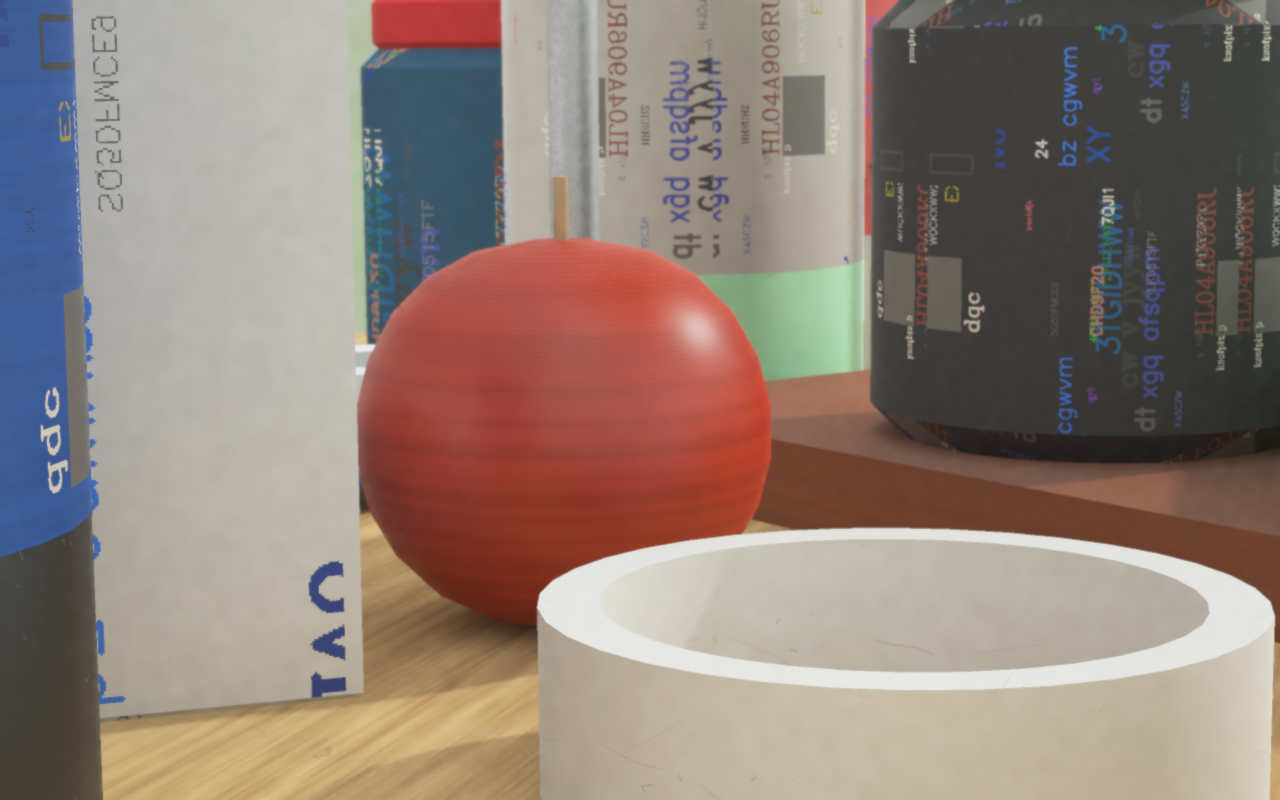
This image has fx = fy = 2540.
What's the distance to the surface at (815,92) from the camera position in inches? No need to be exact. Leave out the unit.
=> 23
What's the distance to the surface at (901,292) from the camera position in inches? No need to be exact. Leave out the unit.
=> 19
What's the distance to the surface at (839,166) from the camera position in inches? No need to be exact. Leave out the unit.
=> 24
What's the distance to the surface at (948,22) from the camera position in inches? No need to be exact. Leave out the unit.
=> 18
